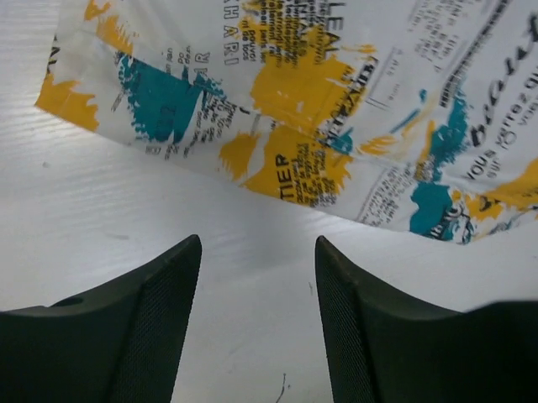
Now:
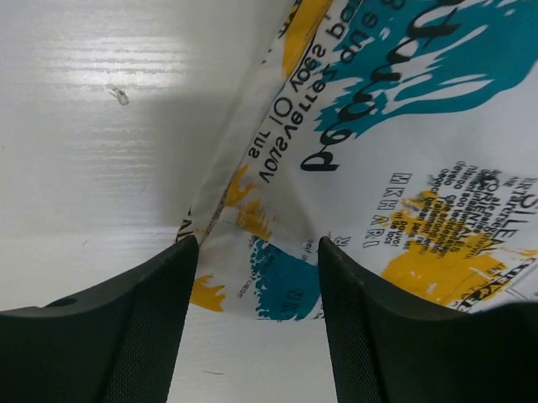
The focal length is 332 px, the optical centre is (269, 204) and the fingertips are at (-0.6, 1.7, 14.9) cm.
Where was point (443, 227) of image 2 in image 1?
[283, 27]
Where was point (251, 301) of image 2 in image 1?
[126, 116]
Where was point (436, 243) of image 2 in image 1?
[286, 50]
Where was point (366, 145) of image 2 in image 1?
out of view
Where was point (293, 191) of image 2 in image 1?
[147, 7]
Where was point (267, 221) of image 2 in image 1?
[128, 36]
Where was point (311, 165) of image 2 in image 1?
out of view
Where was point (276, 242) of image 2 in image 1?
[139, 55]
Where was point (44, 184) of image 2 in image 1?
out of view
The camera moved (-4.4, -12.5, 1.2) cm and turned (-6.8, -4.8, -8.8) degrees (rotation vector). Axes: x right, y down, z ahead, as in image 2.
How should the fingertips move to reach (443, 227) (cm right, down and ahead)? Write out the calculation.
Same point in image 1: (283, 27)
Lens distortion: small
Corrected for the turn = (283, 27) rotated by (6.8, 4.8, 8.8) degrees = (346, -23)
Shift in y = -23 - 227 = -250 px
Pixels from centre = -23 - 204 = -227 px
Depth = (focal length × move down - pixels from centre × move ahead) / shift = (332 × (-12.5) - (-227) × 1.2) / (-250) = (-4150 - (-272.4)) / (-250) = -3877.6 / (-250) = 15.5 cm
Right of the camera = (x - centre x) × depth / focal length = (443 - 269) × 15.5 / 332 = 8.1 cm
Down from the camera = (y - centre y) × depth / focal length = (227 - 204) × 15.5 / 332 = 1.1 cm
From the fingertips = (right, down, depth) - fingertips = (8.1, 1.1, 15.5) - (-0.6, 1.7, 14.9) = (8.7, -0.6, 0.6) cm
If I closed now, would that point be between the fingertips? no
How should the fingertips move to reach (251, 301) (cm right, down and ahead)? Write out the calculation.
Same point in image 1: (126, 116)
Lens distortion: small
Corrected for the turn = (126, 116) rotated by (6.8, 4.8, 8.8) degrees = (171, 56)
Shift in y = 56 - 301 = -245 px
Pixels from centre = 56 - 204 = -148 px
Depth = (focal length × move down - pixels from centre × move ahead) / shift = (332 × (-12.5) - (-148) × 1.2) / (-245) = (-4150 - (-177.6)) / (-245) = -3972.4 / (-245) = 16.2 cm
Right of the camera = (x - centre x) × depth / focal length = (251 - 269) × 16.2 / 332 = -0.9 cm
Down from the camera = (y - centre y) × depth / focal length = (301 - 204) × 16.2 / 332 = 4.7 cm
From the fingertips = (right, down, depth) - fingertips = (-0.9, 4.7, 16.2) - (-0.6, 1.7, 14.9) = (-0.3, 3.0, 1.3) cm
If I closed now, would that point be between the fingertips? no
